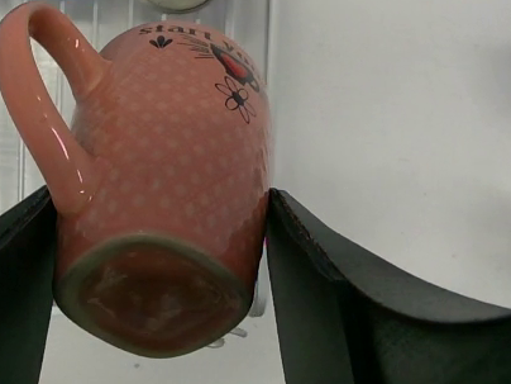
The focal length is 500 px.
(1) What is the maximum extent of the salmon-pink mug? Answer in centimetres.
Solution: ~9.3cm
